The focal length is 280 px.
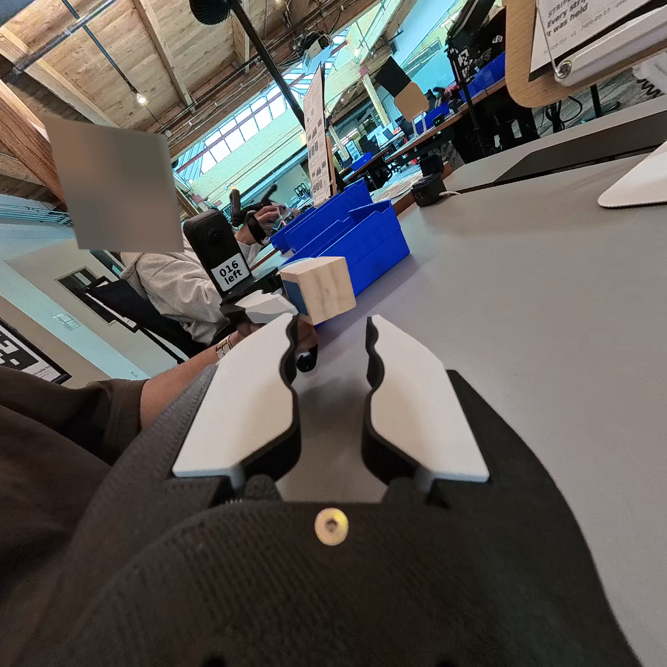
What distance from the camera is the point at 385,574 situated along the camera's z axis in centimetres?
4.5

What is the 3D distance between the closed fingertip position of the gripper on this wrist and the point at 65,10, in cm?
444.8

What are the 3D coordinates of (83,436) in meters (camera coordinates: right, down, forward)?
(-0.299, 0.123, 0.334)

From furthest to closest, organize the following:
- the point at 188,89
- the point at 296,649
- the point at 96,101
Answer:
1. the point at 188,89
2. the point at 96,101
3. the point at 296,649

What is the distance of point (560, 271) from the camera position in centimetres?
26.4

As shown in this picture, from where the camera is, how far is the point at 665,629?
101 millimetres

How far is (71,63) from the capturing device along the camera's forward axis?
3.012 metres

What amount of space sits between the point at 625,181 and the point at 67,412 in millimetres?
678

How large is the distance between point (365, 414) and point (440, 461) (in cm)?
2.1

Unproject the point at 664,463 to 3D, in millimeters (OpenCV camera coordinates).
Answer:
(155, 61, 132)

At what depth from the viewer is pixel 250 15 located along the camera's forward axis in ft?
13.643

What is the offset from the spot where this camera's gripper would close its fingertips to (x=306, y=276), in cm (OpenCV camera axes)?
(-1.8, -3.2, 4.4)

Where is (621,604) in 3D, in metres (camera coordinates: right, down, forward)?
(0.113, 0.106, 0.110)

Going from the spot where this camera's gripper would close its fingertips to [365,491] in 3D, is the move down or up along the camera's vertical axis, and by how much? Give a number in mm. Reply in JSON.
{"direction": "down", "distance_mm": 126}

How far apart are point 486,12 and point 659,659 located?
242.5cm

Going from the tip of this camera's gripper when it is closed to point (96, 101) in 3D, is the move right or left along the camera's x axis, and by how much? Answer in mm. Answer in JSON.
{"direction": "left", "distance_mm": 3071}

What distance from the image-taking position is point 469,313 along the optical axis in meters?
0.294

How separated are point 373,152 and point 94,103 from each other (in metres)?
3.805

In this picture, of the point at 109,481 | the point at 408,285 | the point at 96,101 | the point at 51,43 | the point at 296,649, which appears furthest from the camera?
the point at 96,101

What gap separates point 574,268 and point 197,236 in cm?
36.0

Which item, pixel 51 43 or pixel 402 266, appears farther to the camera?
pixel 51 43

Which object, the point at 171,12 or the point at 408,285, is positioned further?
the point at 171,12

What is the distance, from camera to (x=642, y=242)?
23.4 centimetres

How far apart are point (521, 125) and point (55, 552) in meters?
2.815

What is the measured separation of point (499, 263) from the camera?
33.4 cm

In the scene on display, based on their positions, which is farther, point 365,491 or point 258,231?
point 258,231

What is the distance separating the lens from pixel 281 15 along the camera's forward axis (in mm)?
4602
